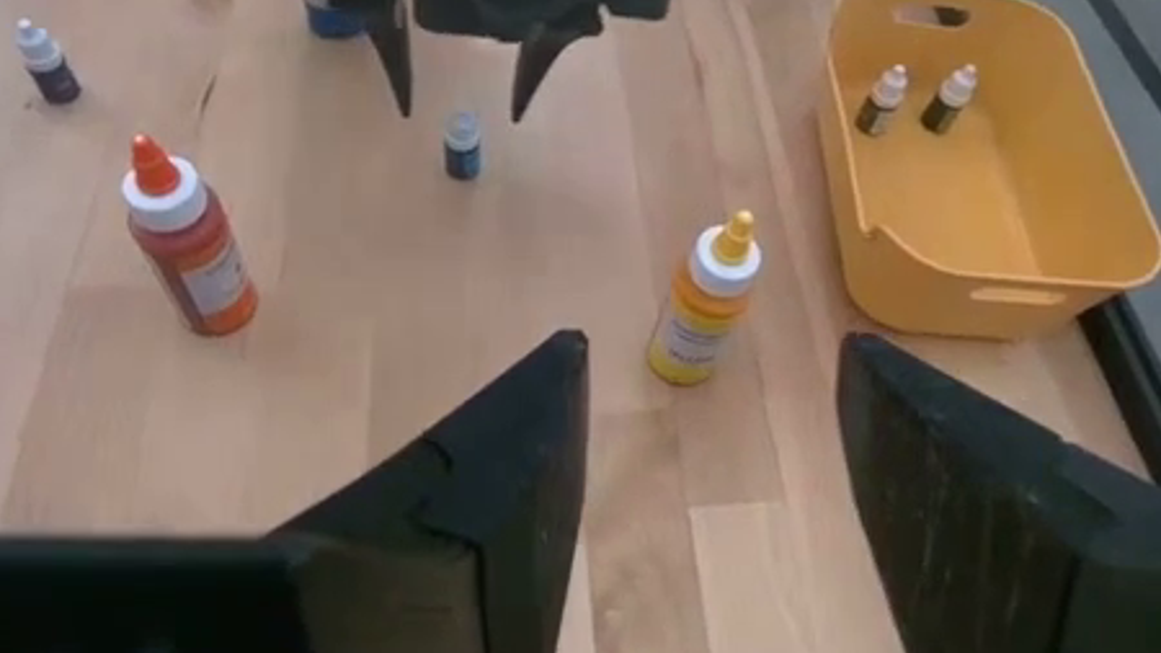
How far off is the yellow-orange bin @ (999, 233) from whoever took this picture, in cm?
About 49.0 centimeters.
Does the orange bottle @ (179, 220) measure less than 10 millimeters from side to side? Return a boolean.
False
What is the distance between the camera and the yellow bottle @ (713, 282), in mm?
About 339 millimeters.
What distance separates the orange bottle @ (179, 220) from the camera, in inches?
About 12.6 inches.
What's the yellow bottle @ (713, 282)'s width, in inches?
About 1.3 inches.
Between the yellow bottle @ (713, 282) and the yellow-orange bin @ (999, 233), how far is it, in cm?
About 23.9 centimeters.
